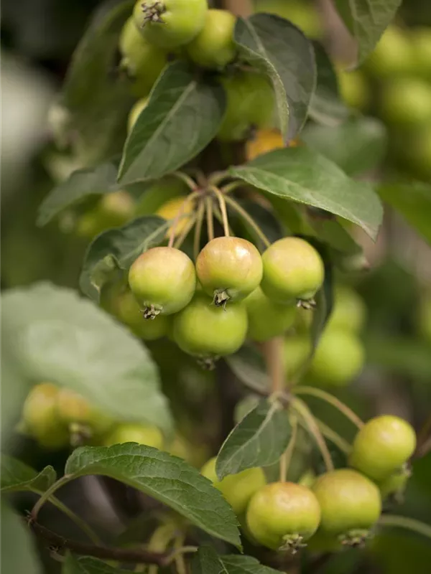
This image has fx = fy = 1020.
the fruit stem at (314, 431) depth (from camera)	13.1 in.
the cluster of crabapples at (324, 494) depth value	12.3 in.
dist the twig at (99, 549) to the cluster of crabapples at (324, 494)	2.8 in.
